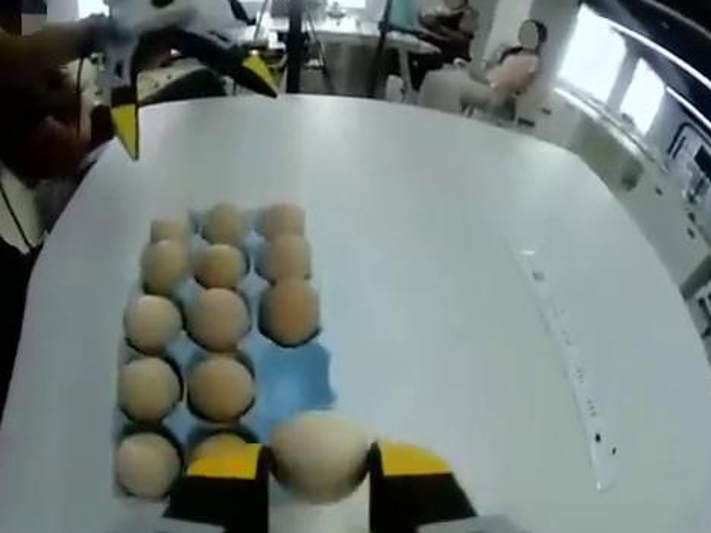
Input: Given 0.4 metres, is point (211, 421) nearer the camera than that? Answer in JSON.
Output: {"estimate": true}
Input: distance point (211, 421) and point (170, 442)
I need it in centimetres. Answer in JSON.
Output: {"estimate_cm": 2.9}
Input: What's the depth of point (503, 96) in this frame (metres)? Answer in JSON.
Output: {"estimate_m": 1.766}
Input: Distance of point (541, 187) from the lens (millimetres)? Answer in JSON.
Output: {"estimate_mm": 521}
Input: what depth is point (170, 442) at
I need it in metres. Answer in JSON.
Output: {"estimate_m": 0.137}
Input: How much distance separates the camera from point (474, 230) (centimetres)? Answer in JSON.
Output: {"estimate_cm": 37.2}
